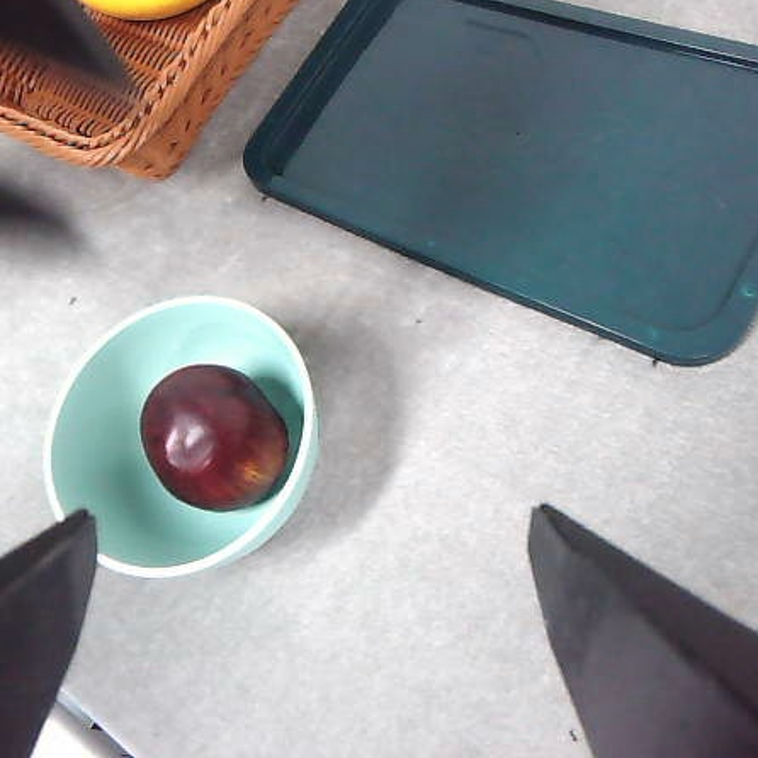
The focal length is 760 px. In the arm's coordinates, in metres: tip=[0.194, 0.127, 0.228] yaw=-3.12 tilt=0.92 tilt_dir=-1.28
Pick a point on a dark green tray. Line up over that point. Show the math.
Dark green tray: at (554, 155)
Spot straight below the gripper: (487, 672)
Offset right in the picture ≈ 0.059 m
Offset up in the picture ≈ 0.229 m
Picture right, in the arm's axes = (cos(yaw), sin(yaw)) = (cos(-3.12), sin(-3.12)) = (-1.000, -0.022)
Picture up, in the arm's axes = (-sin(yaw), cos(yaw)) = (0.022, -1.000)
Move = offset right · picture right + offset up · picture up = 0.059 · (-1.000, -0.022) + 0.229 · (0.022, -1.000) = (-0.054, -0.230) m
New position = tip + move = (0.194, 0.127) + (-0.054, -0.230) = (0.140, -0.103) m
Distance to move = √((-0.054)² + (-0.230)²) = 0.236 m
Lined up before moving (within 0.02 m)? 0.236 ≥ 0.02, so no
